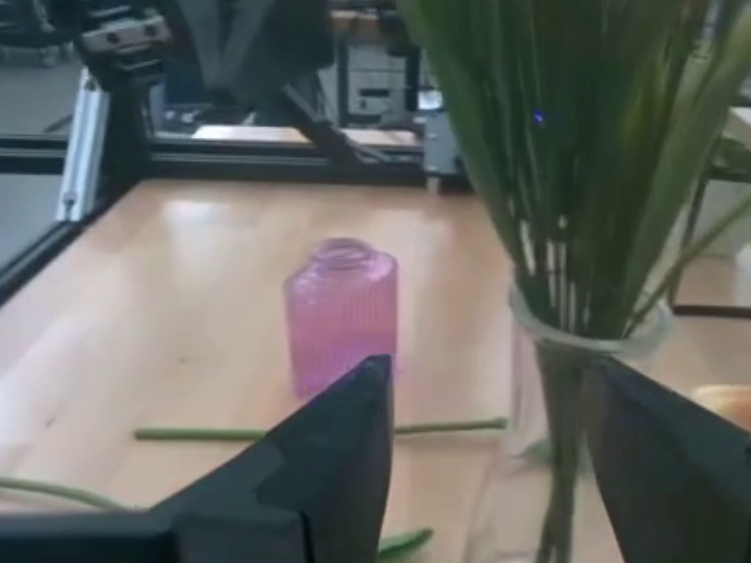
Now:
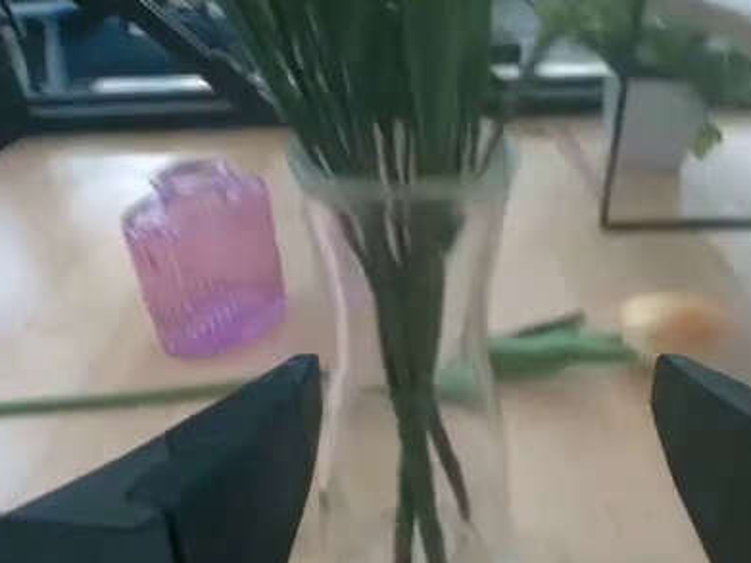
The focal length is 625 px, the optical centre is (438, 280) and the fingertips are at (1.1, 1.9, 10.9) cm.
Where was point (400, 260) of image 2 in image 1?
[573, 380]
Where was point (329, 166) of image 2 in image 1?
[531, 309]
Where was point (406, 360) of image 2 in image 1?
[572, 451]
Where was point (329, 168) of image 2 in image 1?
[532, 311]
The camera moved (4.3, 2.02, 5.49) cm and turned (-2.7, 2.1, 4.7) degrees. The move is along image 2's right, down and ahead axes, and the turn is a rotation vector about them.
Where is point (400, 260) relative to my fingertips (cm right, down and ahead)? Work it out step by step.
Match in image 1: (573, 380)
Lens distortion: small
With the camera's turn undone = (573, 380) rotated by (2.7, -2.1, -4.7) degrees = (555, 339)
Disparity in x = 555 - 400 = 155 px
Pixels from centre = 555 - 438 = 117 px
Depth = (focal length * move right - pixels from centre * move ahead) / disparity = (625 * 4.3 - 117 * 5.49) / 155 = (2687.5 - 642.33) / 155 = 2045.17 / 155 = 13.2 cm
Right of the camera = (x - centre x) * depth / focal length = (400 - 438) * 13.2 / 625 = -0.8 cm
Down from the camera = (y - centre y) * depth / focal length = (260 - 280) * 13.2 / 625 = -0.4 cm
Offset = (right, down, depth) - fingertips = (-0.8, -0.4, 13.2) - (1.1, 1.9, 10.9) = (-1.9, -2.3, 2.3) cm
Between the fingers? no
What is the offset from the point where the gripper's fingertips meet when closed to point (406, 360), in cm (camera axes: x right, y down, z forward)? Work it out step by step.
Match in image 1: (572, 451)
Lens distortion: small
With the camera's turn undone = (572, 451) rotated by (2.7, -2.1, -4.7) degrees = (559, 408)
Disparity in x = 559 - 406 = 153 px
Pixels from centre = 559 - 438 = 121 px
Depth = (focal length * move right - pixels from centre * move ahead) / disparity = (625 * 4.3 - 121 * 5.49) / 153 = (2687.5 - 664.29) / 153 = 2023.21 / 153 = 13.2 cm
Right of the camera = (x - centre x) * depth / focal length = (406 - 438) * 13.2 / 625 = -0.7 cm
Down from the camera = (y - centre y) * depth / focal length = (360 - 280) * 13.2 / 625 = 1.7 cm
Offset = (right, down, depth) - fingertips = (-0.7, 1.7, 13.2) - (1.1, 1.9, 10.9) = (-1.8, -0.2, 2.3) cm
Between the fingers? no
